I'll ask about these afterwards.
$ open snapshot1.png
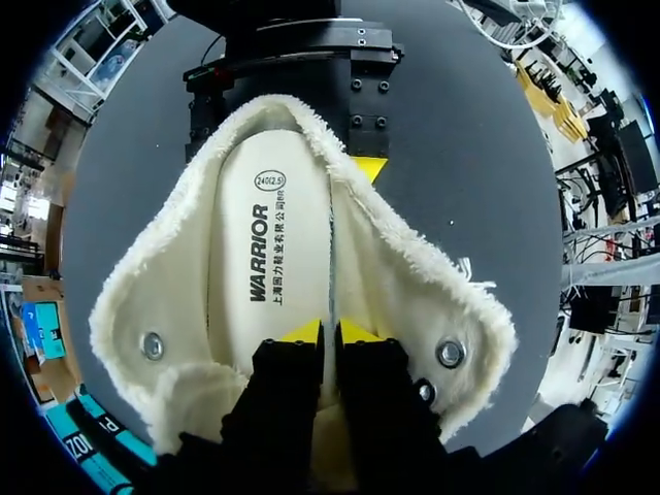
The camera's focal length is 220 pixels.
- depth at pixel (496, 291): 12.7 centimeters.
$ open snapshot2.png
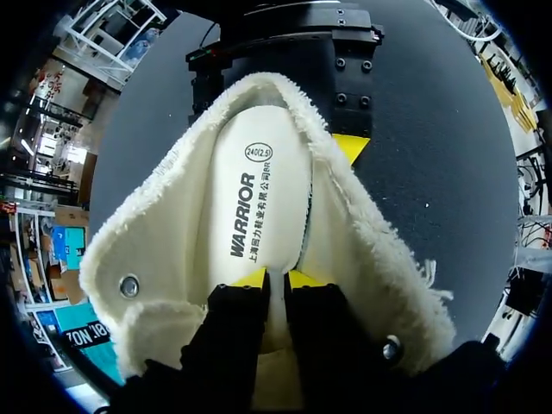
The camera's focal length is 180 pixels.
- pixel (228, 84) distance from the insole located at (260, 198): 12.6 centimeters.
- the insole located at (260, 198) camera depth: 9.9 centimeters.
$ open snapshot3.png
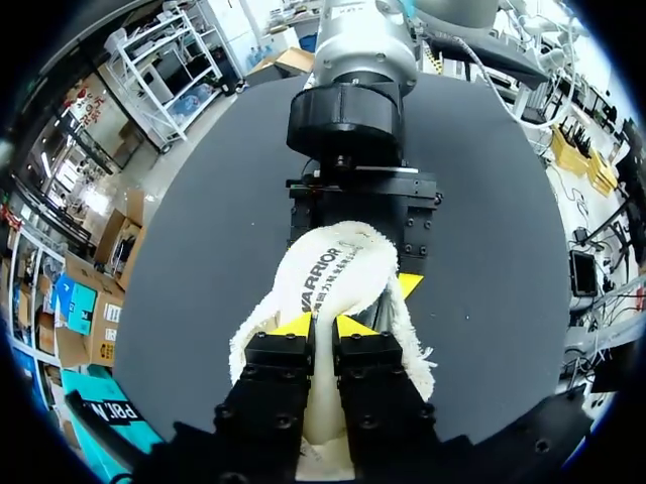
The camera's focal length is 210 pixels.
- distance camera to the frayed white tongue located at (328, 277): 11.1 centimeters.
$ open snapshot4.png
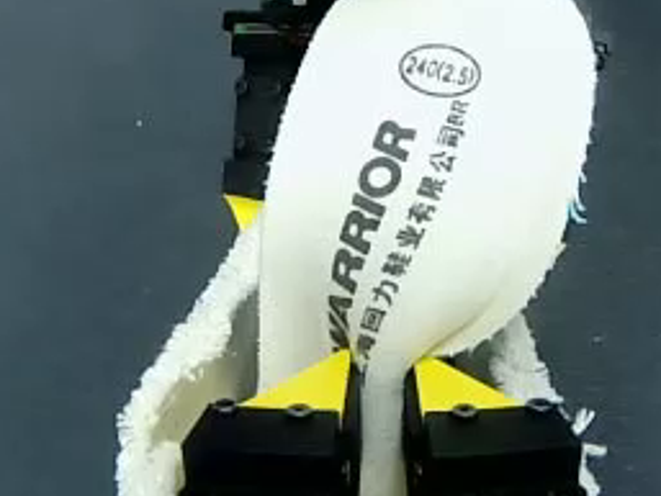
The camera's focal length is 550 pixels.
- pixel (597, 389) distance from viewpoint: 17.4 centimeters.
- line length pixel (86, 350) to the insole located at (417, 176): 18.3 centimeters.
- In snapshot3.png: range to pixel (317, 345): 9.5 centimeters.
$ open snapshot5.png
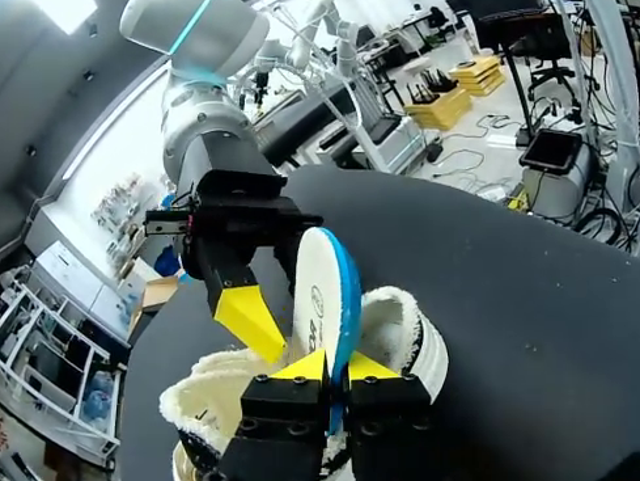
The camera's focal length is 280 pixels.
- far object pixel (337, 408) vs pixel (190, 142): Pixel (190, 142).
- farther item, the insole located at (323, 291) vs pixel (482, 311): Pixel (482, 311).
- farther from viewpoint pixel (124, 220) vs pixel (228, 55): Pixel (124, 220).
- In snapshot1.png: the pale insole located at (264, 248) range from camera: 10.3 centimeters.
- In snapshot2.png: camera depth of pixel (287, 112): 9.5 centimeters.
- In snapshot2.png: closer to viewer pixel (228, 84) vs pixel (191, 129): Pixel (191, 129).
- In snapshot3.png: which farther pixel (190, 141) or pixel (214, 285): Pixel (190, 141).
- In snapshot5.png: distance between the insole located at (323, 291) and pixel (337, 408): 4.7 centimeters.
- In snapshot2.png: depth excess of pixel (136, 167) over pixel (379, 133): 6.5 centimeters.
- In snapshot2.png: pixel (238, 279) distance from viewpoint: 9.7 centimeters.
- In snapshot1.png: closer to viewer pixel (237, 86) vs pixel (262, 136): Pixel (262, 136).
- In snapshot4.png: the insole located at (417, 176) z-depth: 9.3 centimeters.
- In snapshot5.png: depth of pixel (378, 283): 23.9 centimeters.
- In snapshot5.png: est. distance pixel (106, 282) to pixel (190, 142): 452.1 centimeters.
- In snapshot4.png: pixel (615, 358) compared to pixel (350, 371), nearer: Pixel (350, 371).
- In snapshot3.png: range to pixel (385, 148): 11.2 centimeters.
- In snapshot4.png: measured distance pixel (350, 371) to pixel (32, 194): 22.1 centimeters.
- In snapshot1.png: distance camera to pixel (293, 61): 9.3 centimeters.
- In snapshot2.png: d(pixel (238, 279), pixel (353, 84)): 12.4 centimeters.
